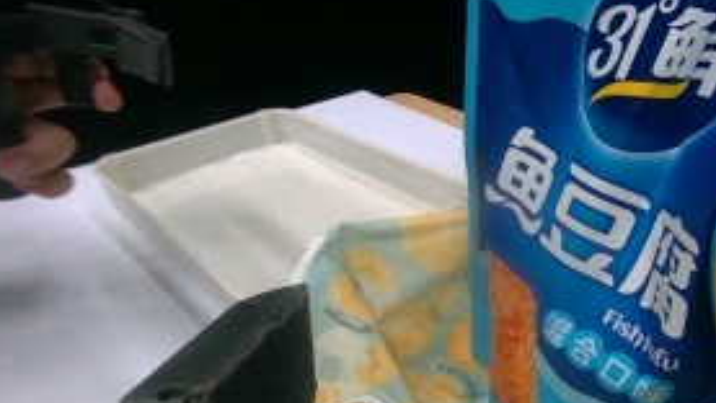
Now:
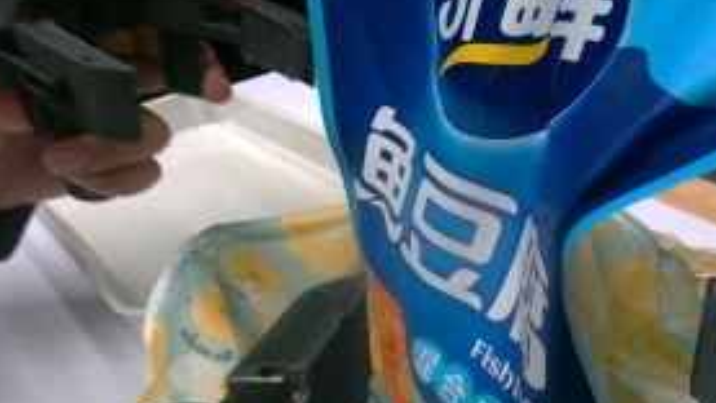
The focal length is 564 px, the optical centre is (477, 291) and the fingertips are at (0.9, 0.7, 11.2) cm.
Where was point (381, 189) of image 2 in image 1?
[514, 194]
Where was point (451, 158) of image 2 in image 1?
[596, 166]
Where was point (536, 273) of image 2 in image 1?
[682, 248]
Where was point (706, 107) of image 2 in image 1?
out of view
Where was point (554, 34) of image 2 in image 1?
[693, 77]
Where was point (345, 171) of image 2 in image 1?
[472, 179]
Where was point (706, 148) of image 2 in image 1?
out of view
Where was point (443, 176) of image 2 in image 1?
[589, 180]
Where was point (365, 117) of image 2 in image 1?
[506, 136]
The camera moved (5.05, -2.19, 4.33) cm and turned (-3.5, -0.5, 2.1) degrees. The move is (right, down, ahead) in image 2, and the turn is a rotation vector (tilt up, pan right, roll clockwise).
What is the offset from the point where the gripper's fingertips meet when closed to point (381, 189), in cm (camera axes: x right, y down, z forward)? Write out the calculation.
In image 1: (514, 194)
Lens distortion: small
Corrected for the turn = (514, 194) rotated by (3.5, 0.5, -2.1) degrees = (515, 157)
Shift in x = 515 − 381 = 134 px
Pixels from centre = 515 − 477 = 38 px
Depth = (focal length × move right − pixels from centre × move ahead) / shift = (564 × 5.05 − 38 × 4.33) / 134 = (2848.2 − 164.54) / 134 = 2683.66 / 134 = 20.0 cm
Right of the camera = (x − centre x) × depth / focal length = (381 − 477) × 20.0 / 564 = -3.4 cm
Down from the camera = (y − centre y) × depth / focal length = (189 − 291) × 20.0 / 564 = -3.6 cm
From the fingertips = (right, down, depth) − fingertips = (-3.4, -3.6, 20.0) − (0.9, 0.7, 11.2) = (-4.3, -4.3, 8.8) cm
Between the fingers? no
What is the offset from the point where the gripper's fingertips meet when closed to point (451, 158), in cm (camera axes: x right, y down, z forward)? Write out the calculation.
In image 1: (596, 166)
Lens distortion: small
Corrected for the turn = (596, 166) rotated by (3.5, 0.5, -2.1) degrees = (598, 125)
Shift in x = 598 − 451 = 147 px
Pixels from centre = 598 − 477 = 121 px
Depth = (focal length × move right − pixels from centre × move ahead) / shift = (564 × 5.05 − 121 × 4.33) / 147 = (2848.2 − 523.93) / 147 = 2324.27 / 147 = 15.8 cm
Right of the camera = (x − centre x) × depth / focal length = (451 − 477) × 15.8 / 564 = -0.7 cm
Down from the camera = (y − centre y) × depth / focal length = (158 − 291) × 15.8 / 564 = -3.7 cm
From the fingertips = (right, down, depth) − fingertips = (-0.7, -3.7, 15.8) − (0.9, 0.7, 11.2) = (-1.6, -4.4, 4.6) cm
Between the fingers? no
